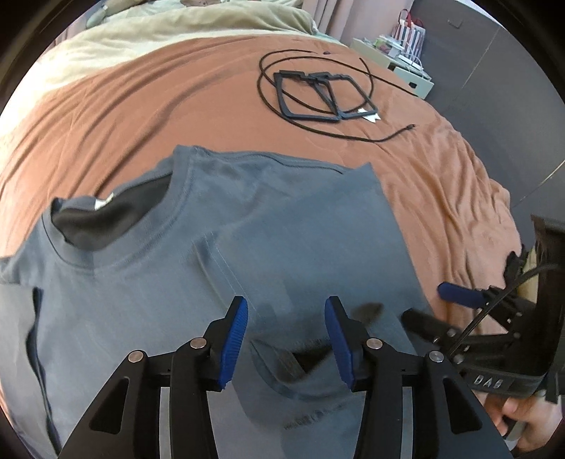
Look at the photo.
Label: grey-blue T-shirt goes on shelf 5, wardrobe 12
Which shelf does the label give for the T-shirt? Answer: Shelf 5
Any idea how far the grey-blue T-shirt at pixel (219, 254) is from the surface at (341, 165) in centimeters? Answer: around 16.0 cm
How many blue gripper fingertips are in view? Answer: There are two blue gripper fingertips.
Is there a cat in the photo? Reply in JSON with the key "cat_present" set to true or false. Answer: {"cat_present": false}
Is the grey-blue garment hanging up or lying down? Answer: It is lying down on the orange cloth.
